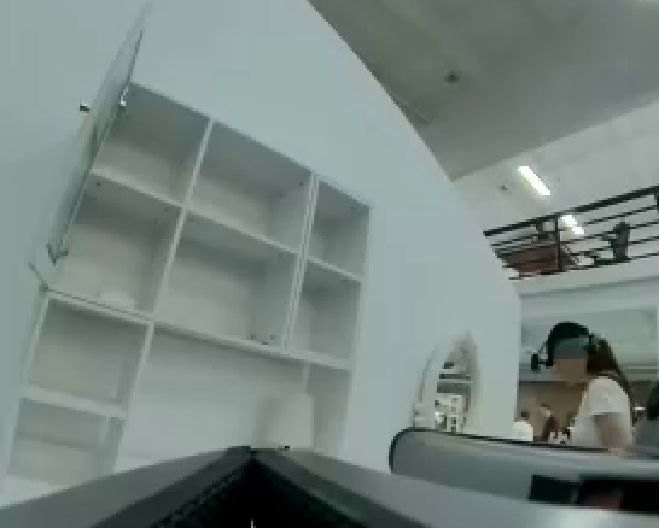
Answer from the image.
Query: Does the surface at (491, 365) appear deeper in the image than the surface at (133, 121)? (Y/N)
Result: Y
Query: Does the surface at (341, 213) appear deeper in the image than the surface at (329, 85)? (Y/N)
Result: N
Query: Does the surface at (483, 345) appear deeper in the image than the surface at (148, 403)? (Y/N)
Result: Y
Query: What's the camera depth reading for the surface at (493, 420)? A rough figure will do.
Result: 2.3 meters
